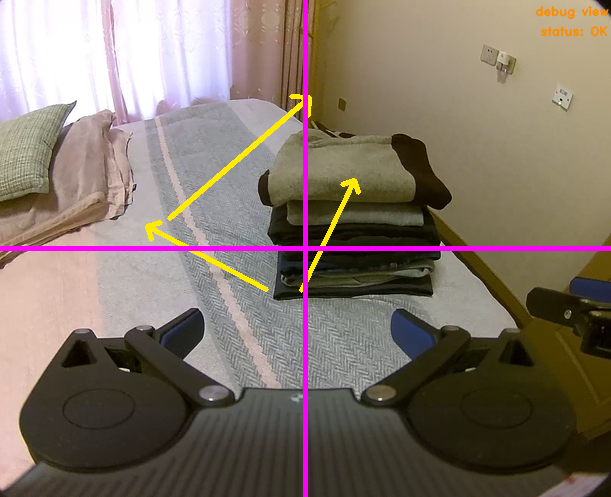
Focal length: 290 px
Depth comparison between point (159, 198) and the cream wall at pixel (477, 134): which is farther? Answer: cream wall at pixel (477, 134)
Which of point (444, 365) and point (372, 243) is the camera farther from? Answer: point (372, 243)
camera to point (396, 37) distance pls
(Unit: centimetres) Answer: 131.1
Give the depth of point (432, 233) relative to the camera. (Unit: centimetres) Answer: 44.8
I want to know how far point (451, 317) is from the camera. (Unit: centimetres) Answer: 52.2
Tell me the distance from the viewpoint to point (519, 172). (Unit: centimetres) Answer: 103.5
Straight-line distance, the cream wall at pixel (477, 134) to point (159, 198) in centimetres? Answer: 144.1
